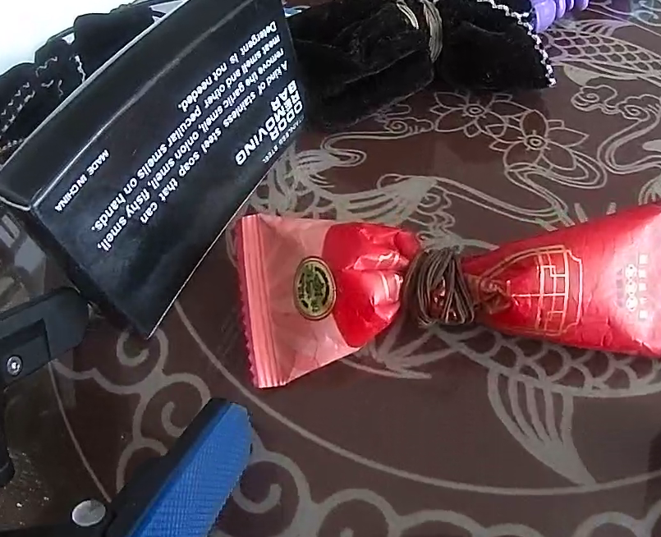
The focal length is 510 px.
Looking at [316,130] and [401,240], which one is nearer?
[401,240]

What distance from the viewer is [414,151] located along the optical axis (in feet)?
0.544

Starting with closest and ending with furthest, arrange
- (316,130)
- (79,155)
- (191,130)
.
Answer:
(79,155) → (191,130) → (316,130)

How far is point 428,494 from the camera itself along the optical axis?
10.4 centimetres

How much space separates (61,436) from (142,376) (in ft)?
0.114

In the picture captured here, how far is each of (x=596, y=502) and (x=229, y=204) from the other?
0.436 ft

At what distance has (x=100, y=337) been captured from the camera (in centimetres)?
15.0

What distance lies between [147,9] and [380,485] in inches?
9.07

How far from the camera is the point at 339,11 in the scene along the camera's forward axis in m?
0.172

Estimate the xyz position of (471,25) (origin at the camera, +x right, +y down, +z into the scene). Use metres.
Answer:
(0.045, -0.085, 0.156)

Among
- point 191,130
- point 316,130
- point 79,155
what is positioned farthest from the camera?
point 316,130

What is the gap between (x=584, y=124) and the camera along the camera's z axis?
0.159 metres

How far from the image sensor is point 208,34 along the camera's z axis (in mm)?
130

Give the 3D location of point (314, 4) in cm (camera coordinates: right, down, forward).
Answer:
(-1.6, -14.3, 25.1)

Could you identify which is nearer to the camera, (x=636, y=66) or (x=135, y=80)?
(x=135, y=80)

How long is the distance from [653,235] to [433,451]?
2.85 inches

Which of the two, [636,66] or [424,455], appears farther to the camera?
[636,66]

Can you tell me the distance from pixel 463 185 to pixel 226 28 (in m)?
0.088

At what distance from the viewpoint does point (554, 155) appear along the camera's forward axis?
15.3cm

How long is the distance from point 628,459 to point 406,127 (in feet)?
0.427

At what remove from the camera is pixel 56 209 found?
10.6 centimetres

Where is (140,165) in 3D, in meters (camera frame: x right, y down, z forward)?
(-0.051, -0.026, 0.124)

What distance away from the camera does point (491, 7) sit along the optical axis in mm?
152
